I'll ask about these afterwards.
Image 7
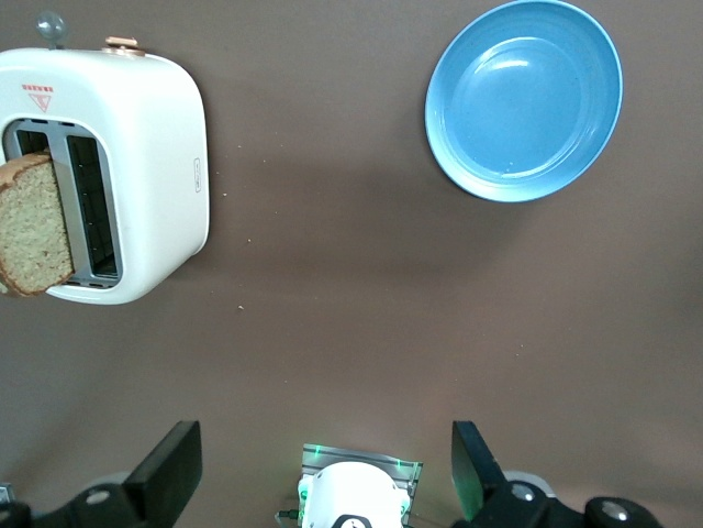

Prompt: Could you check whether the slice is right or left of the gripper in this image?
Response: Left.

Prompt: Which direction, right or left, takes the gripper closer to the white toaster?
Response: Left.

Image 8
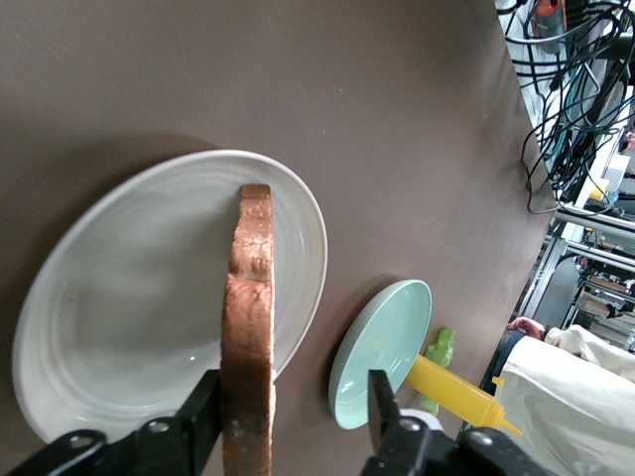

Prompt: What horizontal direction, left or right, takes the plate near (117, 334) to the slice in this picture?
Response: Right.

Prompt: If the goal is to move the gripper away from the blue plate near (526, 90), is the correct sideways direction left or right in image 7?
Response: Left.

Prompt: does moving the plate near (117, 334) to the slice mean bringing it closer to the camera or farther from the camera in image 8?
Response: Closer.

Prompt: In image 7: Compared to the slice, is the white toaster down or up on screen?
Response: Up.

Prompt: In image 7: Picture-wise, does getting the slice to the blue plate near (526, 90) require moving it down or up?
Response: Up.

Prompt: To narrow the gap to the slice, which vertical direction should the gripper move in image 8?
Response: Up.

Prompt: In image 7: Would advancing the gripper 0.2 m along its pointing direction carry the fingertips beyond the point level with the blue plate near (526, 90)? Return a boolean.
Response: False

